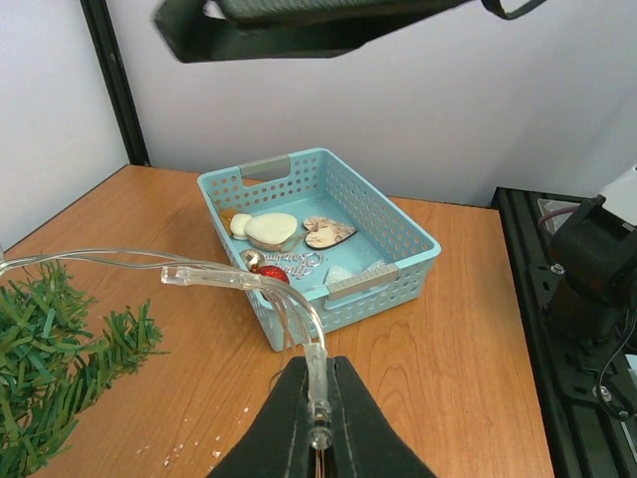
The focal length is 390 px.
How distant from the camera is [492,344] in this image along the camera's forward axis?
42.4cm

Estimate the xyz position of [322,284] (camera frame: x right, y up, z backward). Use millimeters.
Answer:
(10, -56, -497)

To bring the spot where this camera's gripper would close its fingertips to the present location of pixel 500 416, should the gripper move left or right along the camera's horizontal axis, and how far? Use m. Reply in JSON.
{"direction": "right", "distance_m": 0.170}

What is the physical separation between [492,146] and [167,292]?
0.554m

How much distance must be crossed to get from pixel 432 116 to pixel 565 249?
0.348 metres

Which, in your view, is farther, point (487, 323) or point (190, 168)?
point (190, 168)

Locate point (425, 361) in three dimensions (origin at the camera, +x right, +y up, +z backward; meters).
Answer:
(0.115, -0.127, -0.406)

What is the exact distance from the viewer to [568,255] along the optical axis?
0.369 m

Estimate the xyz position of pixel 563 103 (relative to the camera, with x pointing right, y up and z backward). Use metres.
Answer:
(0.376, 0.207, -0.582)

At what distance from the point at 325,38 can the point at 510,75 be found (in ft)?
1.804

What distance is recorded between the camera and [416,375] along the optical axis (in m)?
0.393

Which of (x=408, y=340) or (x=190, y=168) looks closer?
(x=408, y=340)

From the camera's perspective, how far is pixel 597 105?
0.574m

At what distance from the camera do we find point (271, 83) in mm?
680

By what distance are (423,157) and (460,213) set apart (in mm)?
127

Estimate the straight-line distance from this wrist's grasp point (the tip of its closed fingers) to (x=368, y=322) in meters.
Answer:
0.366

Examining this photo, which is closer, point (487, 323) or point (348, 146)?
point (487, 323)

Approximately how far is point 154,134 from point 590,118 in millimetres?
786

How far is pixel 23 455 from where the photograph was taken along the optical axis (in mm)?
149

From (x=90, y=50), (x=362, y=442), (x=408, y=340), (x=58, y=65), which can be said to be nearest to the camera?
(x=362, y=442)

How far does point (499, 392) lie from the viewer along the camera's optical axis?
0.377m

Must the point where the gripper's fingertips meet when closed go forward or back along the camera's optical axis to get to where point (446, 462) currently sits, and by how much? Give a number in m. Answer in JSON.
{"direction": "forward", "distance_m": 0.231}

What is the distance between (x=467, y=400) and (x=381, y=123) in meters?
0.466

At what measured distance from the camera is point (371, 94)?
0.646m

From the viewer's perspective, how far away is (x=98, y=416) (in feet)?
1.187

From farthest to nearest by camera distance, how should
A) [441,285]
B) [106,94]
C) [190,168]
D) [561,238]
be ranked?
[190,168]
[106,94]
[441,285]
[561,238]

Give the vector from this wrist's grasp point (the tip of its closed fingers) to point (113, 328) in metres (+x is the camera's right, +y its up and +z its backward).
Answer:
(-0.088, -0.003, -0.071)
